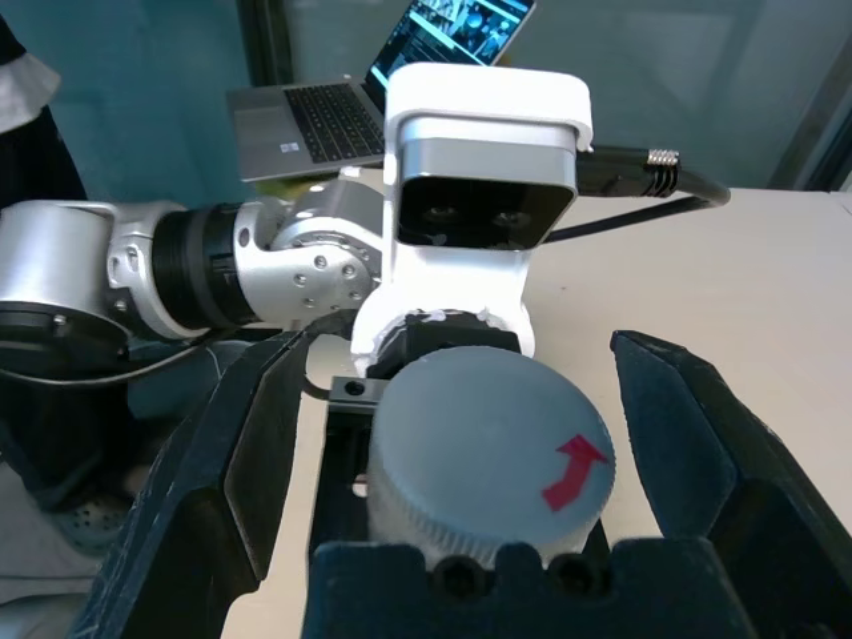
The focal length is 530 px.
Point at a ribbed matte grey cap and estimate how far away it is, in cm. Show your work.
Location: (486, 446)
Edge pixels: (369, 459), (614, 459)
Size in the image = 614 - 369 = 245 px
Actual size ≈ 4.8 cm
Depth = focal length × actual size / size in the image = 530 × 4.8 / 245 = 10.4 cm
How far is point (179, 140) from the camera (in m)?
1.037
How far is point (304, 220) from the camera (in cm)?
21.3
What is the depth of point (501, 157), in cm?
11.7
